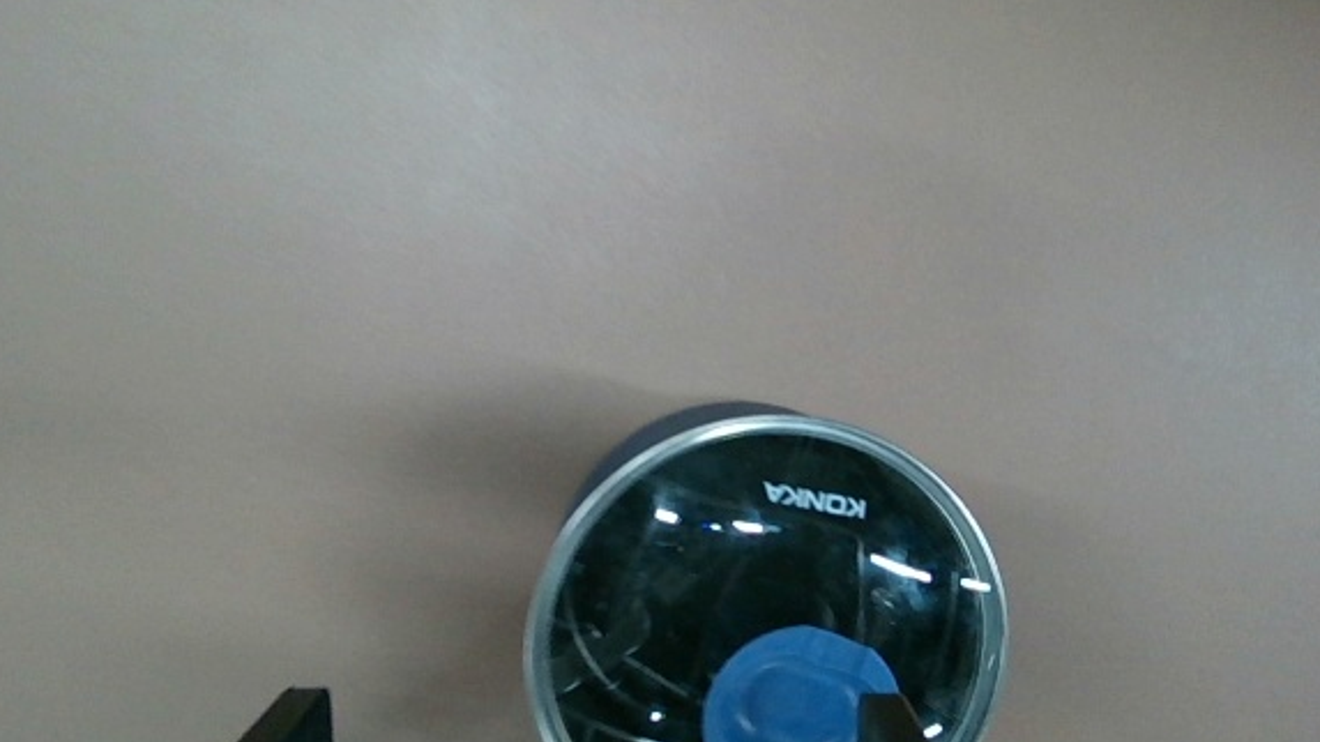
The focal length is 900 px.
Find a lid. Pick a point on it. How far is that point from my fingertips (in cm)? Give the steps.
Where the fingertips would meet: pixel (598, 709), depth ≈ 16.4 cm
Lid: pixel (763, 568), depth ≈ 31.9 cm
Forward = object depth − fingertip depth = 31.9 − 16.4 = 15.5 cm
Right of the fingertips ≈ 4.9 cm
Down from the fingertips ≈ 0.8 cm
Total distance = √(forward² + right² + down²) = √(15.5² + 4.9² + 0.8²) = 16.3 cm
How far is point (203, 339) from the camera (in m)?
0.369
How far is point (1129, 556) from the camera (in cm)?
40.9
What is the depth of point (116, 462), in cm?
37.3
